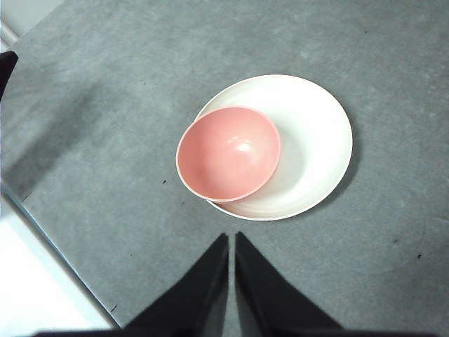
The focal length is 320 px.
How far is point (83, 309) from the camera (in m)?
0.366
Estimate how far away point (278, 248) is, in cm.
34.8
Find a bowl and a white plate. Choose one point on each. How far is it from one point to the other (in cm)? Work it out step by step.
Bowl: at (228, 152), depth: about 40.6 cm
White plate: at (311, 121), depth: about 40.1 cm
Difference across the image: about 11.2 cm
Depth difference = 40.6 - 40.1 = 0.5 cm
Straight-line distance = sqrt(difference across the image^2 + depth difference^2) = sqrt(11.2^2 + 0.5^2) = 11.2 cm
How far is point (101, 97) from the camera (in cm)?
51.6
